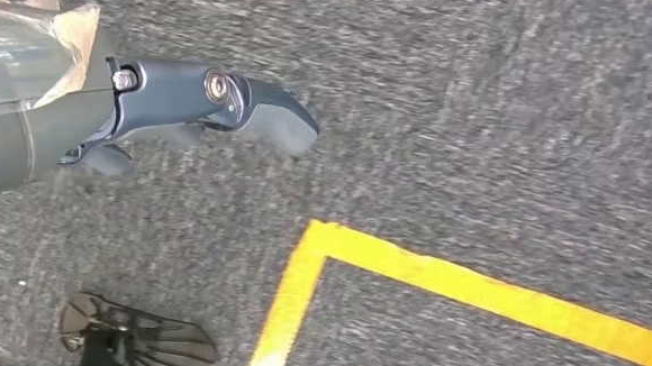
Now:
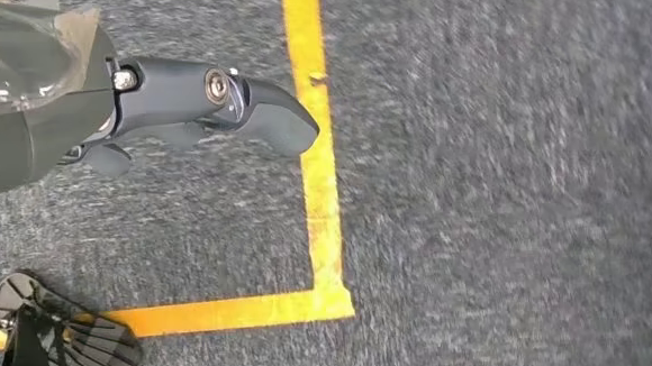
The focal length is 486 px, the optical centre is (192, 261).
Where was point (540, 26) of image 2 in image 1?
out of view
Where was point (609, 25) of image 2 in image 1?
out of view
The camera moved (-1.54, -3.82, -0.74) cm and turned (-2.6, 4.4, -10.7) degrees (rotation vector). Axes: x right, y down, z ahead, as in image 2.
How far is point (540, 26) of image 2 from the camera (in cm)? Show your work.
Same point in image 1: out of view, so can't triangulate
Depth by eye ≈ 36.5 cm
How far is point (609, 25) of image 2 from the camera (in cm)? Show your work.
Same point in image 1: out of view, so can't triangulate
Depth by eye ≈ 36.0 cm
